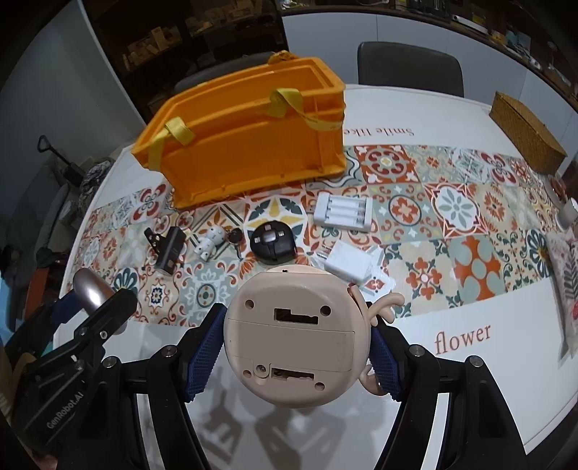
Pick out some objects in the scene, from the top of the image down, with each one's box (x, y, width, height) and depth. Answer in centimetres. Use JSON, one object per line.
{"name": "dark chair", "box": [173, 52, 101, 42], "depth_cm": 48.9}
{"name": "orange plastic crate", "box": [132, 57, 214, 151], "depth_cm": 26.2}
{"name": "white battery charger", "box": [313, 192, 59, 40], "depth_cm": 28.5}
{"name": "black round device", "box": [250, 221, 46, 44], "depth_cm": 26.0}
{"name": "white plastic figurine", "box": [193, 226, 33, 35], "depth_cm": 28.4}

